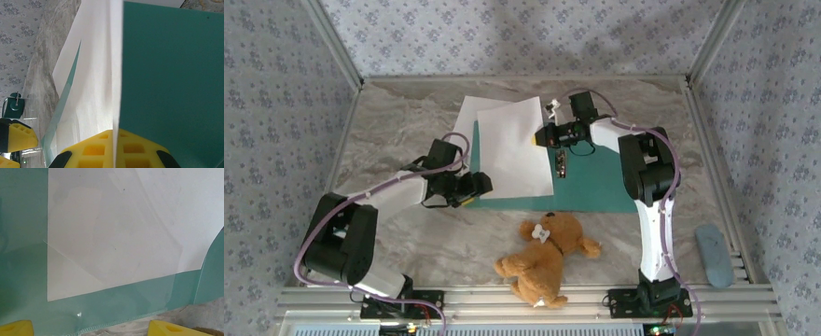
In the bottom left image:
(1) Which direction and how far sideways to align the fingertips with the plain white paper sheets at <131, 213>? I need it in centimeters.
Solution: Something like 3.3 centimeters right.
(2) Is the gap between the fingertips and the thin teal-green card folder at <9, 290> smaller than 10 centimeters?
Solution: yes
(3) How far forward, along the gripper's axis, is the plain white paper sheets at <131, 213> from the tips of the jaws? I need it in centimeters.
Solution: 7.7 centimeters ahead.
